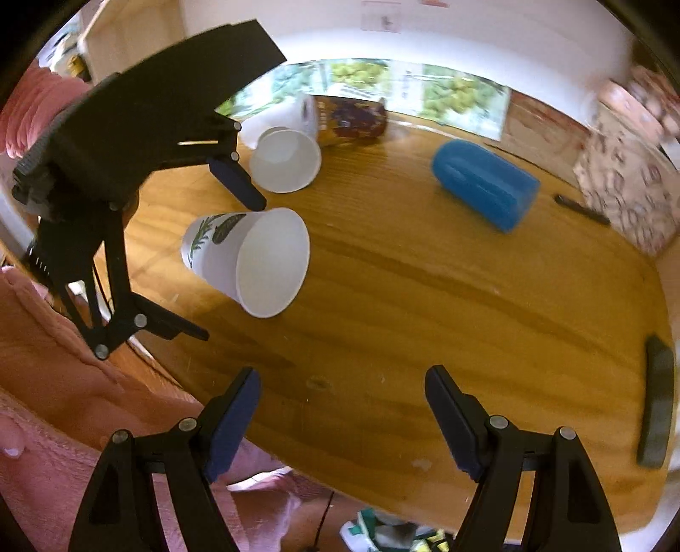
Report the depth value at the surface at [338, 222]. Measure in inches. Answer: 9.4 inches
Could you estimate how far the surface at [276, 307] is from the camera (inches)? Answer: 7.0 inches
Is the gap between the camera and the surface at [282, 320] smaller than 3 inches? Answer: no
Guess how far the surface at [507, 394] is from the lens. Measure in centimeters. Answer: 14.7 centimeters
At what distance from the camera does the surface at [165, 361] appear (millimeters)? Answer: 176 millimeters
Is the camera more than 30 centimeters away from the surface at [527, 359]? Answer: no
